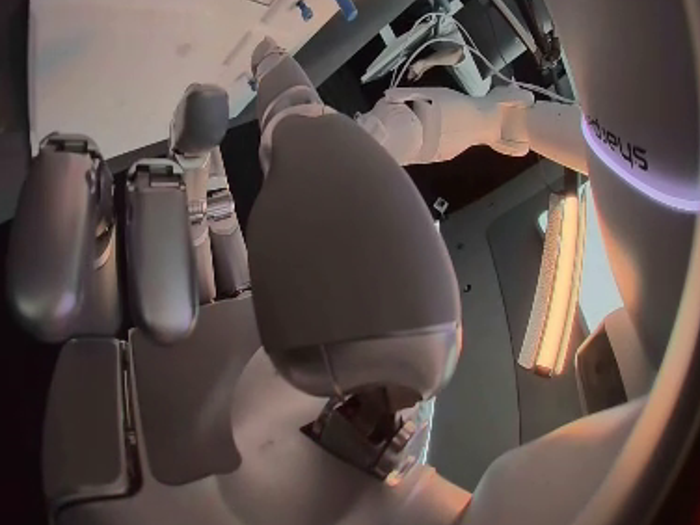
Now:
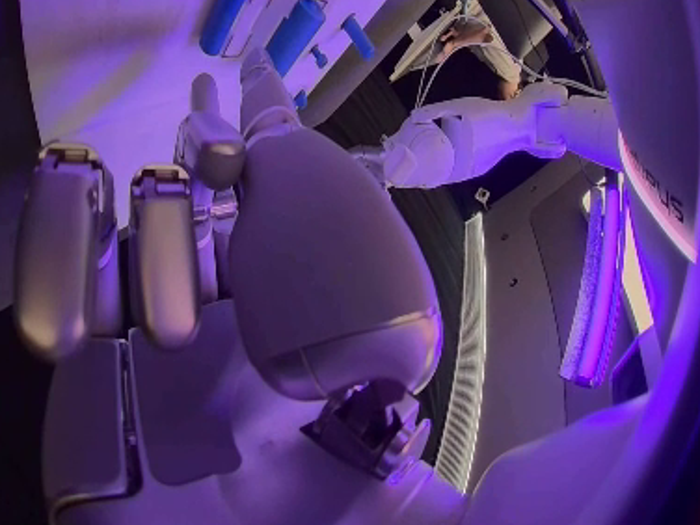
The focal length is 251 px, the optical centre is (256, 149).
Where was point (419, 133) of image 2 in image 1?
[391, 110]
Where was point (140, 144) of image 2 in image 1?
[127, 52]
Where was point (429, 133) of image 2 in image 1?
[400, 111]
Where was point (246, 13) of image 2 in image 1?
out of view
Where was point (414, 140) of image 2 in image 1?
[386, 116]
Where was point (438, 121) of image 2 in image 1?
[410, 103]
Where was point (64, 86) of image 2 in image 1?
out of view
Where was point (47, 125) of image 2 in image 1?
out of view
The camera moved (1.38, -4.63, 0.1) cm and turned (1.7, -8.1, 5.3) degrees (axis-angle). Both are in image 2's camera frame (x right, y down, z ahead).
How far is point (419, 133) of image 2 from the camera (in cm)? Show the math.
Same point in image 1: (391, 110)
Lens distortion: too large to triangulate
Estimated depth ≈ 34.8 cm
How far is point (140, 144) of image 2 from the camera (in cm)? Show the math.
Same point in image 1: (127, 52)
Lens distortion: too large to triangulate
Estimated depth ≈ 20.1 cm
